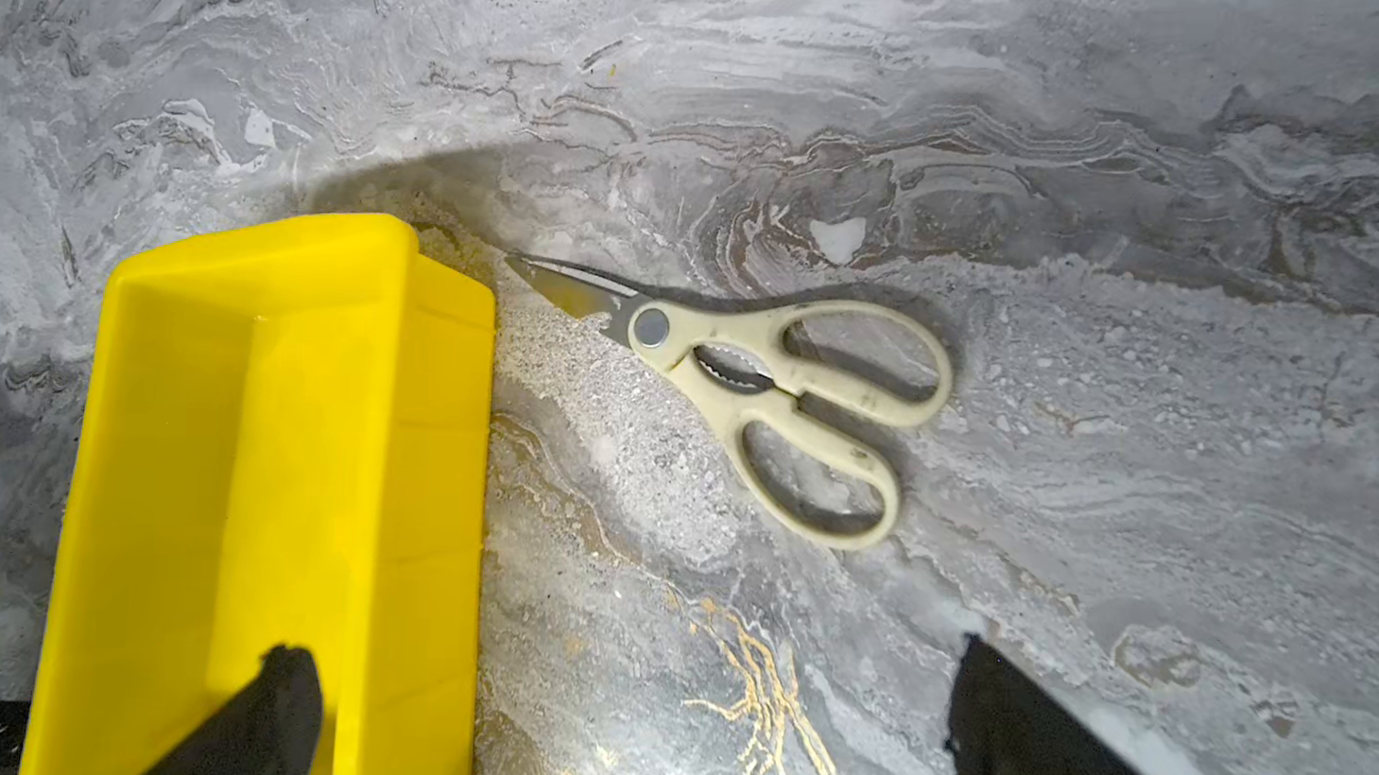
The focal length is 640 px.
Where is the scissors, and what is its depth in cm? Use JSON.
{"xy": [666, 331], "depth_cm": 26.1}
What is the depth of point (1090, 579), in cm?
20.3
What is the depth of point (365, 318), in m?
0.33
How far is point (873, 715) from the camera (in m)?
0.22
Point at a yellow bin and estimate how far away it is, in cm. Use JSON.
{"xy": [283, 449], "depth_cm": 33.7}
